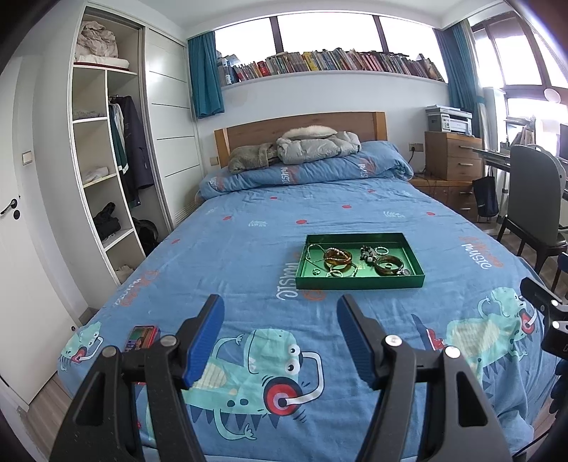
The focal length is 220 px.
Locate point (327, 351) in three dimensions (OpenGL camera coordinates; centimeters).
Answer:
(7.8, -19.1, -33.2)

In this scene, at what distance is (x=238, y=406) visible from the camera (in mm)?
258

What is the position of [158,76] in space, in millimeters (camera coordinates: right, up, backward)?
(-970, 1286, -1146)

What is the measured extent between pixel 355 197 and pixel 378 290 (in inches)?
27.99

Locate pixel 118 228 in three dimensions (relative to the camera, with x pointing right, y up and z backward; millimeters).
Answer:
(-1043, 72, -1112)

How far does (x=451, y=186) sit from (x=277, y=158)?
1511 millimetres

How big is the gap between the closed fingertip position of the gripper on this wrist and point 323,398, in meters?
0.247

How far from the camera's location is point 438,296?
14.54 inches

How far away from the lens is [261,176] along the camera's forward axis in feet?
4.726

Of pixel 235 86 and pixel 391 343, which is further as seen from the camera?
pixel 235 86

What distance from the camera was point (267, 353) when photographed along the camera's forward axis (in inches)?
13.61

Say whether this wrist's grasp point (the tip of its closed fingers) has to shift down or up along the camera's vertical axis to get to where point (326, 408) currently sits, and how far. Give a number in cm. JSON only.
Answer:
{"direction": "down", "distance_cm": 20.9}

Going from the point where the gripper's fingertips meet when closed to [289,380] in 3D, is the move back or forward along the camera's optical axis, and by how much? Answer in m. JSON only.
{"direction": "forward", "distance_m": 0.166}

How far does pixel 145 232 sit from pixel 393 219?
1.567m

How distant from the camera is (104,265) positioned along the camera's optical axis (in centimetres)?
82.8

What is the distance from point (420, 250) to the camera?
54.1 centimetres

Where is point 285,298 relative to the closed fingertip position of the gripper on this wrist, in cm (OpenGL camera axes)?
(1.0, -9.3, -33.0)

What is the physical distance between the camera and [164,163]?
1.393 meters

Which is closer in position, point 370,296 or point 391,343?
point 391,343

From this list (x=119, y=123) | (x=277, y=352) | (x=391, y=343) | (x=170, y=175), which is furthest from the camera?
(x=170, y=175)

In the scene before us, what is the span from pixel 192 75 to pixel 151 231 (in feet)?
5.075

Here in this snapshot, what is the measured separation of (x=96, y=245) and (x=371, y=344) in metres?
1.180

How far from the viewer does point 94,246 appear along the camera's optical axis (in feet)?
2.577

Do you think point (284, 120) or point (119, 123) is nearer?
point (119, 123)

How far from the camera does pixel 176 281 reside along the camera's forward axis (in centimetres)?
58.9

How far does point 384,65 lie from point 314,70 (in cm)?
68.6

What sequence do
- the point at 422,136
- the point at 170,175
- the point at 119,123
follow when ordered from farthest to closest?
the point at 422,136, the point at 170,175, the point at 119,123
